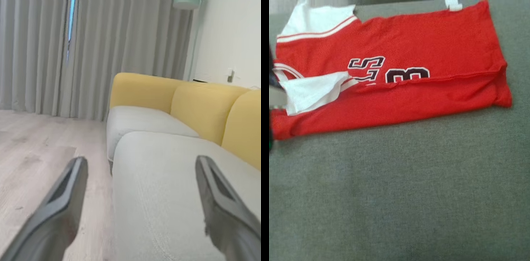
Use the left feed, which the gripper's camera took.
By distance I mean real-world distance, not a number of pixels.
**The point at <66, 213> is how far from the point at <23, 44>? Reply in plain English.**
The point at <23, 44> and the point at <66, 213> sit about 12.1 ft from each other.

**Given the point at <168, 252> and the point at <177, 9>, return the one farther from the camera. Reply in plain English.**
Of the point at <168, 252> and the point at <177, 9>, the camera is farther from the point at <177, 9>.

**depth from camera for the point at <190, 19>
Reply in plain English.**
The z-distance from the camera to the point at <190, 19> is 11.5 ft.

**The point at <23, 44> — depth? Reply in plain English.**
Along the camera's viewing axis, the point at <23, 44> is 11.0 ft out.

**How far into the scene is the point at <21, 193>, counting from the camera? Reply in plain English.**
The camera's distance to the point at <21, 193> comes out to 4.4 ft.

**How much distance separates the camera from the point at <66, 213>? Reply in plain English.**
The camera sees the point at <66, 213> at a depth of 0.3 ft.

